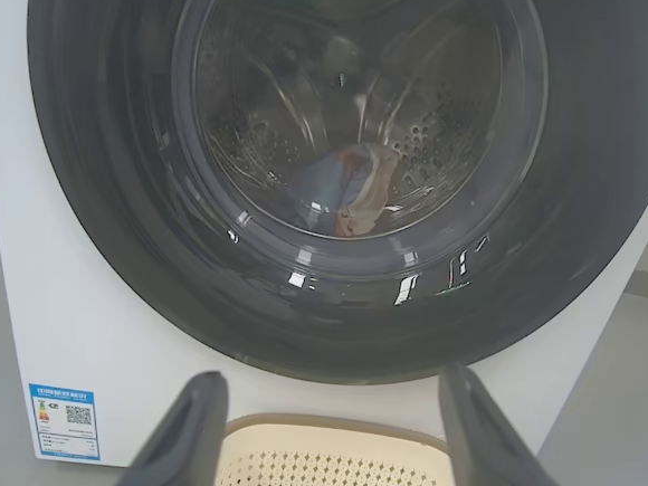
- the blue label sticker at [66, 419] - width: 3in.
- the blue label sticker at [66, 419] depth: 23in.
